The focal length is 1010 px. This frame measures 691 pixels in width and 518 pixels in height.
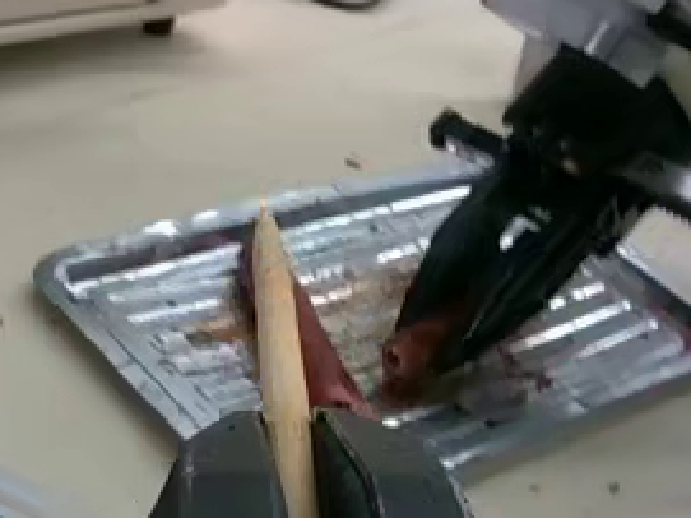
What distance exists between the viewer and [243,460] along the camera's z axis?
0.078m

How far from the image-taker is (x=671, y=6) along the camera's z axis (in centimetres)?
31.0

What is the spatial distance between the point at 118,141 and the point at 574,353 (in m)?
0.201

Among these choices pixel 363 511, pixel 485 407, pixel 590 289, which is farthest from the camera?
pixel 590 289

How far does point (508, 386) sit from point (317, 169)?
15.1cm

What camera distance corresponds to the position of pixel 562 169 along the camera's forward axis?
334 millimetres

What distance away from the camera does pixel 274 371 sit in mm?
108

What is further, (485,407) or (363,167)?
(363,167)

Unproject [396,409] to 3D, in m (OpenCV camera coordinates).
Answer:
(0.014, 0.045, 0.299)

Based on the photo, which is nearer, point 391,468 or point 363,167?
point 391,468

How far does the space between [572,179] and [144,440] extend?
0.163 meters

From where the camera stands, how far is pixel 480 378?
325 mm

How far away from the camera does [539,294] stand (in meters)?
0.325

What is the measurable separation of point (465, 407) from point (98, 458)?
0.384ft

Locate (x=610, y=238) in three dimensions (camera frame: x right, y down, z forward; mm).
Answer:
(84, -6, 342)

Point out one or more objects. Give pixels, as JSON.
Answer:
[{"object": "wooden skewer", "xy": [281, 407]}]

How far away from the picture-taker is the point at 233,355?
0.295m

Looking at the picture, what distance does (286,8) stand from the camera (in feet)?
2.076
